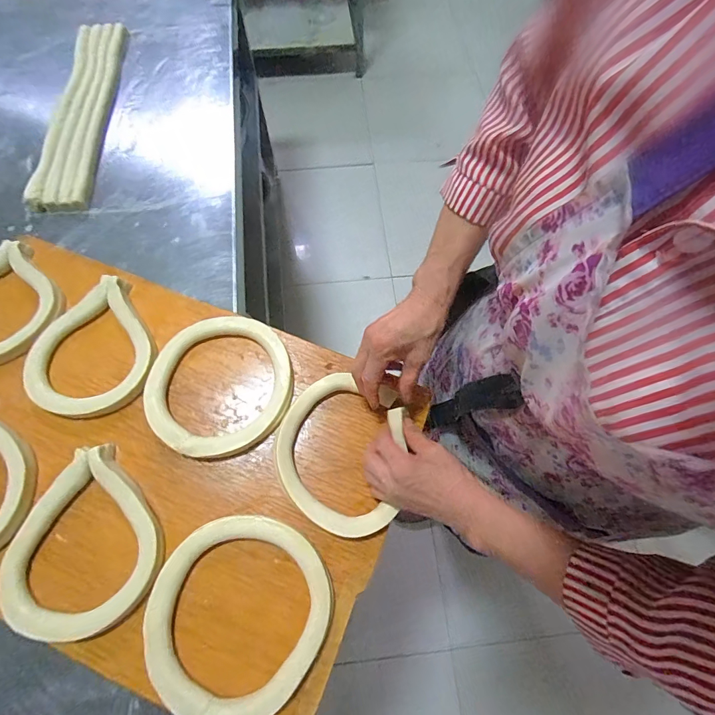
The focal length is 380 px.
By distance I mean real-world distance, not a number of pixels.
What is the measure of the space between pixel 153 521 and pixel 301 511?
0.525 ft

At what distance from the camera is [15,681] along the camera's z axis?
375 mm

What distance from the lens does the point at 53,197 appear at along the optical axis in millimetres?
587

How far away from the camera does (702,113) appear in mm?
149

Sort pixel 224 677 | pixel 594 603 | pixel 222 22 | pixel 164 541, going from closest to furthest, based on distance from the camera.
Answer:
pixel 594 603, pixel 224 677, pixel 164 541, pixel 222 22

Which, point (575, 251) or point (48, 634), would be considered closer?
point (575, 251)

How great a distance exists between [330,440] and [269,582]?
0.162 meters

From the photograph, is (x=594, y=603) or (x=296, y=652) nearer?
(x=594, y=603)

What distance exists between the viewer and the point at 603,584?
27.2 centimetres

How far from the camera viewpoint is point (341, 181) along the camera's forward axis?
1.737 metres

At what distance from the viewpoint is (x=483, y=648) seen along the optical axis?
107.2 cm

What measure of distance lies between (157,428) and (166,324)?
0.146m

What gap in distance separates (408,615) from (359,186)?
1.682m

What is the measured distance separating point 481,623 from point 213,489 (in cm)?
107.3

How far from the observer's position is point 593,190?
7.30 inches

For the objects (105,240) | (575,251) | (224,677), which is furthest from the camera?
(105,240)

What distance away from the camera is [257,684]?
361 mm

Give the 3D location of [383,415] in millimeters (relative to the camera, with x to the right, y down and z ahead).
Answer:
(32, 72, 473)

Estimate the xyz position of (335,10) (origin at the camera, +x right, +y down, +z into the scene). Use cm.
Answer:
(-11.6, -186.2, 203.8)

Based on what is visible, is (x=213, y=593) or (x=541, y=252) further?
(x=213, y=593)

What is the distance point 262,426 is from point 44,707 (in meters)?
0.333

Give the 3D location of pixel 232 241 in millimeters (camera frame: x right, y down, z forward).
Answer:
(-190, -176, 576)

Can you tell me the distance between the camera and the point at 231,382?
1.599 feet
